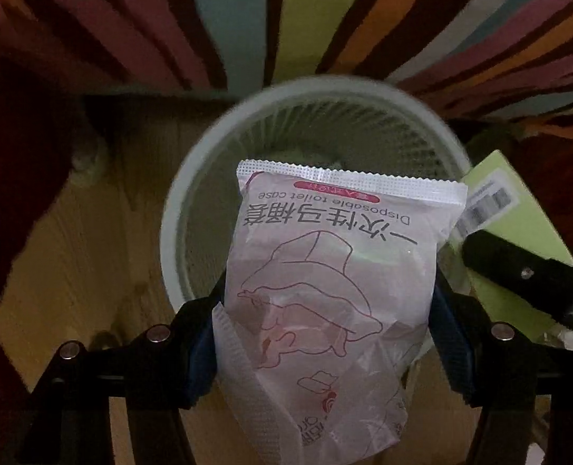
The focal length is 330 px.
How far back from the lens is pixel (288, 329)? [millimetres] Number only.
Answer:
81
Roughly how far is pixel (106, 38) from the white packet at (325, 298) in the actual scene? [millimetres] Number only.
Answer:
172
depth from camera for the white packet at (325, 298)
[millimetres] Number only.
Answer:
84
